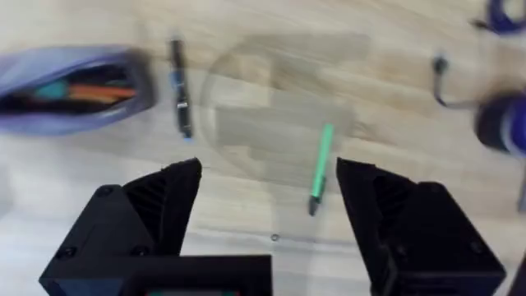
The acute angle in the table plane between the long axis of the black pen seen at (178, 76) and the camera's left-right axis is 87 deg.
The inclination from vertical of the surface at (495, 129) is 1 deg.
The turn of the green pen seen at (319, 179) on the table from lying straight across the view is 81 deg.
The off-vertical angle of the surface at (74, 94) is 82 deg.
